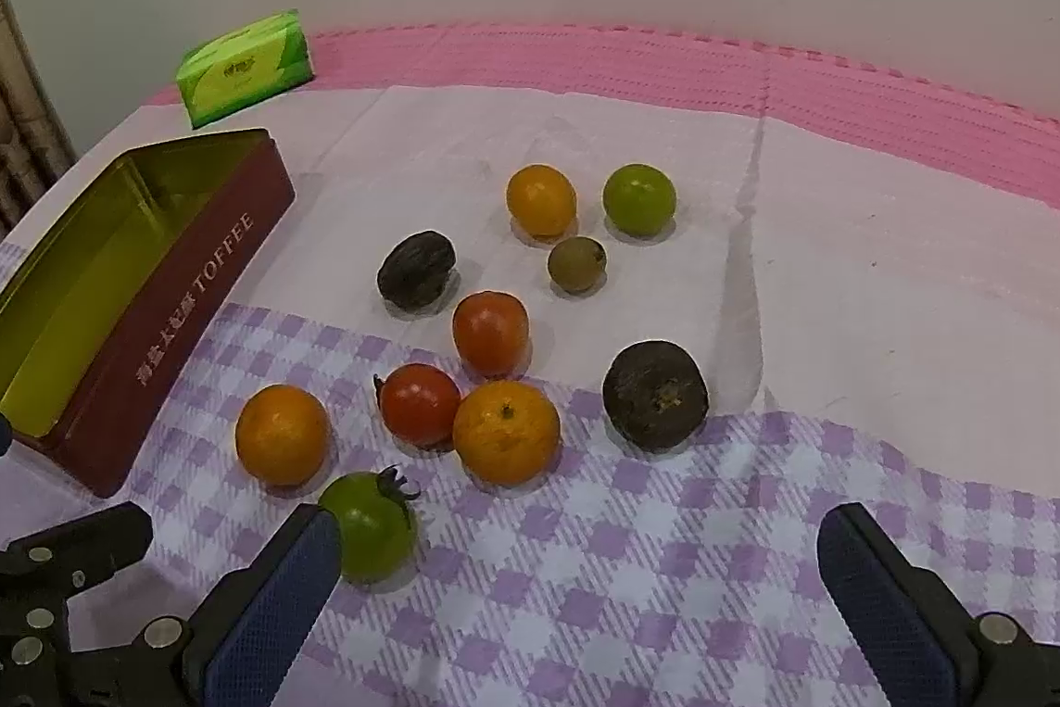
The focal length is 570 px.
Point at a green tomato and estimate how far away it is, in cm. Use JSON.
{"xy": [637, 191], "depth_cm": 27.2}
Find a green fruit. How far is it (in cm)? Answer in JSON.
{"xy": [370, 505], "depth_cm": 16.9}
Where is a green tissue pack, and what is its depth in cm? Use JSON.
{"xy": [236, 69], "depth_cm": 41.4}
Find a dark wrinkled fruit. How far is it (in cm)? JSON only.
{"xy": [653, 384], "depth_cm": 20.2}
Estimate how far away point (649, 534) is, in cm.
19.3
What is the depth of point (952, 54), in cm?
39.5
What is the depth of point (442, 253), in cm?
25.3
